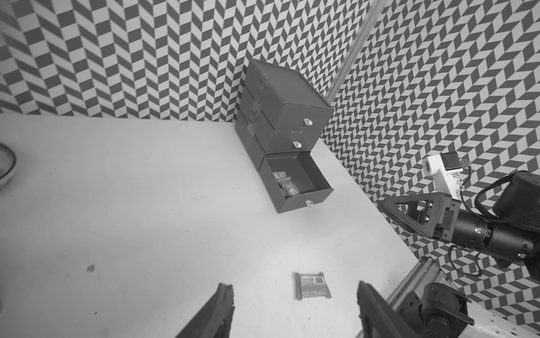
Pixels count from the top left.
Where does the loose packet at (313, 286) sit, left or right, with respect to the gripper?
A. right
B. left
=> A
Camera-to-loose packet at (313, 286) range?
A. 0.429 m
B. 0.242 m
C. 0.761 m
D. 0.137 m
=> A
